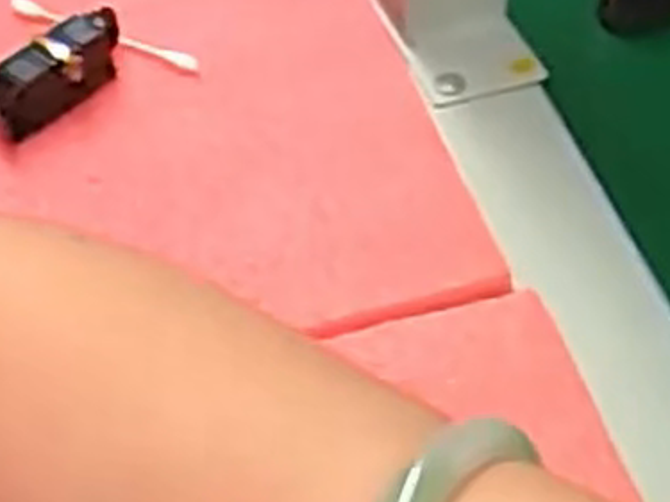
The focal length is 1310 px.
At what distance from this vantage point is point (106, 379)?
27.1cm

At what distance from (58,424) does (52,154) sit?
0.502 ft

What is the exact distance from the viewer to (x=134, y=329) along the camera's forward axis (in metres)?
0.28

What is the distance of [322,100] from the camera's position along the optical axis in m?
0.41

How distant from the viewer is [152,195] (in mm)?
394

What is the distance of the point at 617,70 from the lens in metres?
0.48

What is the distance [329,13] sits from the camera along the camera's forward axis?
442 millimetres

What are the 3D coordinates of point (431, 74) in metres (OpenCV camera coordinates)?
(0.032, -0.058, 0.430)

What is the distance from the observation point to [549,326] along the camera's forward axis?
357 millimetres

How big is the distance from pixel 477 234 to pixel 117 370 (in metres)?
0.14

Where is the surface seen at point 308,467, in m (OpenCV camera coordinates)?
(-0.006, 0.044, 0.268)

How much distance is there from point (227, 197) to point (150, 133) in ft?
0.13

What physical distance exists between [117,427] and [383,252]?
0.12m

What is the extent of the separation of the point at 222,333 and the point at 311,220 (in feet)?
0.33

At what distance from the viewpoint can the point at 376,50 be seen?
42.9 cm

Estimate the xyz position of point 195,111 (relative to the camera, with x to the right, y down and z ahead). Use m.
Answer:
(-0.044, -0.044, 0.414)

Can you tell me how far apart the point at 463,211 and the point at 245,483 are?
0.472 ft

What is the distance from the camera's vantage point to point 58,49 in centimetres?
39.8
